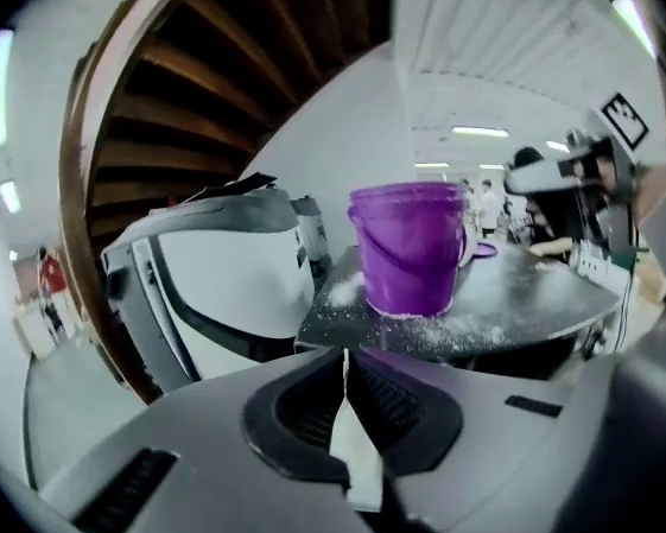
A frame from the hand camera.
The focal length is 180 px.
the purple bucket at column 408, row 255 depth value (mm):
191
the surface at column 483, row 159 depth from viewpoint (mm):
3284
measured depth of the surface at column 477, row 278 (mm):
291
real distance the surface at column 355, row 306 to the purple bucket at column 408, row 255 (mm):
118
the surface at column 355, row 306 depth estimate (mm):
268
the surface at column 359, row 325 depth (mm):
225
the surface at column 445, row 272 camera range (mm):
198
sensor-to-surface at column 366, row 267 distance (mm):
247
